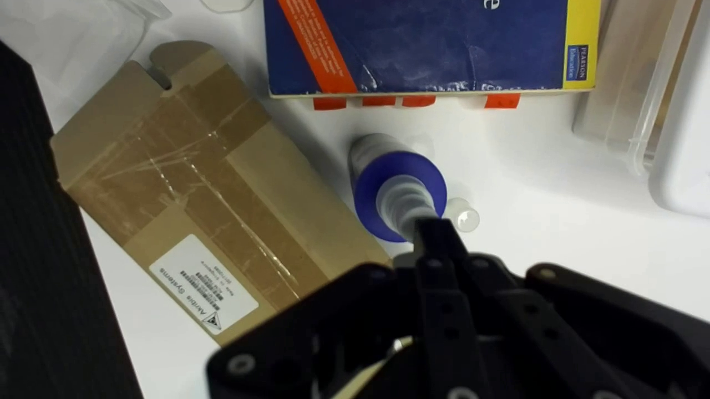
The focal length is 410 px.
Estimate how far the point at (428, 347) lies from the point at (363, 198) in the physical scene. Give it in cm.
Answer: 14.8 cm.
The point at (363, 198) vs the point at (47, 230), which is nearer the lens?
Answer: The point at (363, 198).
Do you think the point at (111, 224) or the point at (437, 182) is closer to the camera?
Answer: The point at (437, 182).
i need the depth for the point at (692, 332)
Give it in cm.
Answer: 9.5 cm.
Ranking the point at (280, 140) and the point at (428, 347) by distance from the camera, which comes out farther?
Answer: The point at (280, 140).
